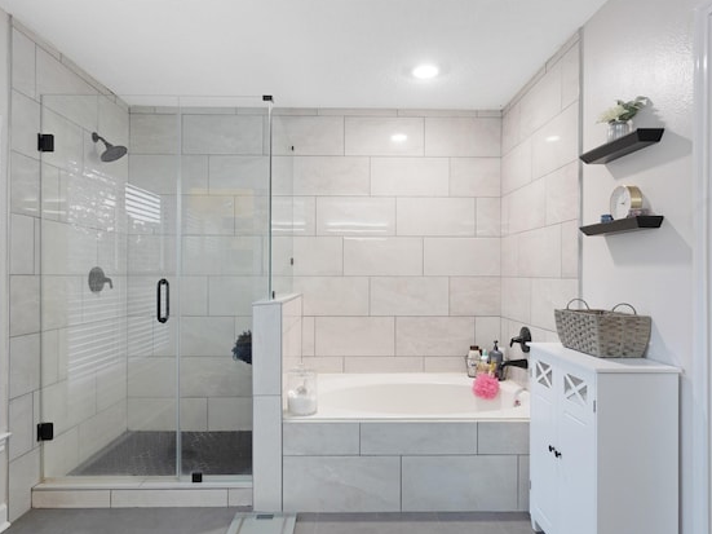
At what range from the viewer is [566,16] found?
7.44 ft

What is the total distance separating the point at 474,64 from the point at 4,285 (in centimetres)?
274

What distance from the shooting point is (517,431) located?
2491 mm

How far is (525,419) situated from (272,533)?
1386 mm

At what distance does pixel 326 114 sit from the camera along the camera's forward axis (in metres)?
3.51

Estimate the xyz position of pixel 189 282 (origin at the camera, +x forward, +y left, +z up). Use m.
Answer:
(2.49, 0.88, -0.08)

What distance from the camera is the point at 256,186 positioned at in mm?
2521

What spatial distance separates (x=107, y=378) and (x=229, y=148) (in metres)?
1.40

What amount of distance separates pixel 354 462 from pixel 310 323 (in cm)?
124

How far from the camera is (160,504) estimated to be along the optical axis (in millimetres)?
2461

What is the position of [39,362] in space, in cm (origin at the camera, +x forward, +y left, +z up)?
(245, 166, -50)

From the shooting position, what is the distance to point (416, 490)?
2.47 metres

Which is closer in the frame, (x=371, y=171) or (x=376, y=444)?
(x=376, y=444)

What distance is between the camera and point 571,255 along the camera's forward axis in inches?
97.6

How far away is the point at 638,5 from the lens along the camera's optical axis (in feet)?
6.33

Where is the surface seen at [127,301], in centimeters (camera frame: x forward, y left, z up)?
(250, 122, -19)

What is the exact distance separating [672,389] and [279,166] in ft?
7.58

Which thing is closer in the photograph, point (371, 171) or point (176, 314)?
point (176, 314)

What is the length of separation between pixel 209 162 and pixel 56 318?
1.17 m

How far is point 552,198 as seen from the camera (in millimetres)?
2690

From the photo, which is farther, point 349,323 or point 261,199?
point 349,323
